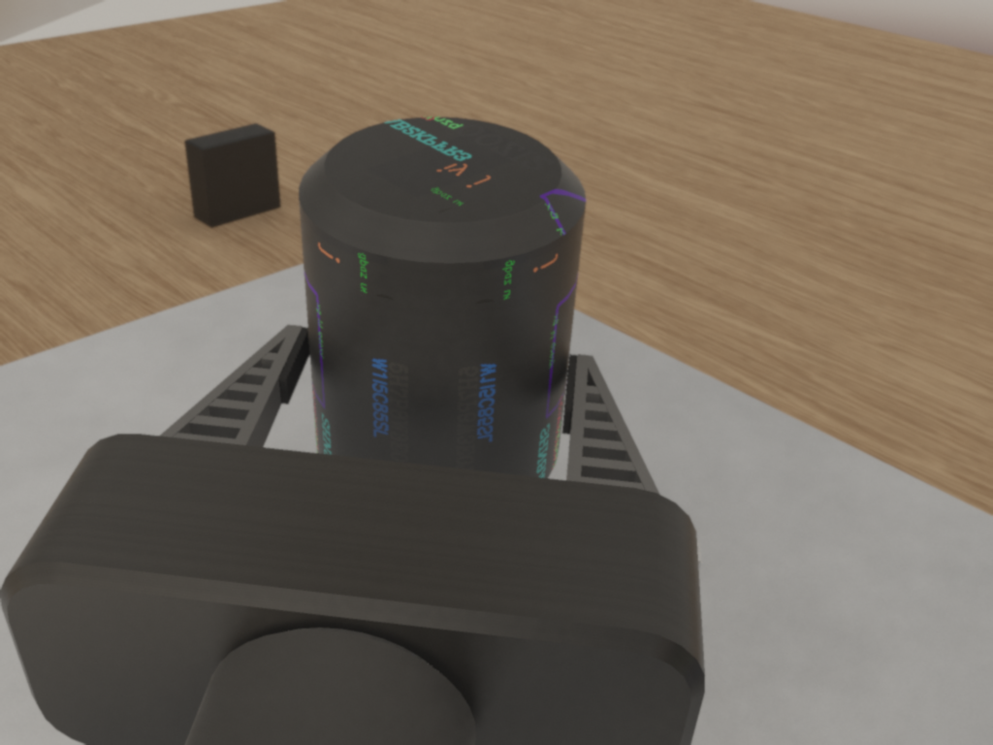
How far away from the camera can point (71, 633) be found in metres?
0.18

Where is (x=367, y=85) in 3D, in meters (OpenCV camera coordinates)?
(-0.458, -1.013, 3.748)

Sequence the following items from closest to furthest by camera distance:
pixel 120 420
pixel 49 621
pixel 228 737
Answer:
pixel 228 737 → pixel 49 621 → pixel 120 420

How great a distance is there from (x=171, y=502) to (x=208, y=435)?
0.170 feet

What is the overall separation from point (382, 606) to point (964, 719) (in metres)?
0.23

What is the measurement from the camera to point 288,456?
0.636 ft

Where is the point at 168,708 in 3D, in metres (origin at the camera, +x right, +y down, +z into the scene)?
(-0.058, 0.059, 0.188)

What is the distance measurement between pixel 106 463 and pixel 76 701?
0.04 m

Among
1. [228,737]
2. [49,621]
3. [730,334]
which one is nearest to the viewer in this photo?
[228,737]

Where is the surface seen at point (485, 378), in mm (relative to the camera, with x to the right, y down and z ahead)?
(-2, 1, 235)

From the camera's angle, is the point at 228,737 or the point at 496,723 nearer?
the point at 228,737

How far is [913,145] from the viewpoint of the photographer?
3411 mm

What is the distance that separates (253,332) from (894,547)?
0.30m

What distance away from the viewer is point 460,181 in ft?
0.76

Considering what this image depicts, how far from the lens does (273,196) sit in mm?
2773

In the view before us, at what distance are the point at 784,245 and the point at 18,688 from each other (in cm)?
258.6

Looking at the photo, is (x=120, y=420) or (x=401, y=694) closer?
(x=401, y=694)

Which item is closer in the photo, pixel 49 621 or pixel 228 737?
pixel 228 737

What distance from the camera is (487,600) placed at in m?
0.17

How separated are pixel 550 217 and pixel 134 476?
0.10 meters

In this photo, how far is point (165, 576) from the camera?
6.69 inches

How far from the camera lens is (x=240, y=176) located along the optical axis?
8.782 feet

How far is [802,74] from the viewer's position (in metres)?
4.07
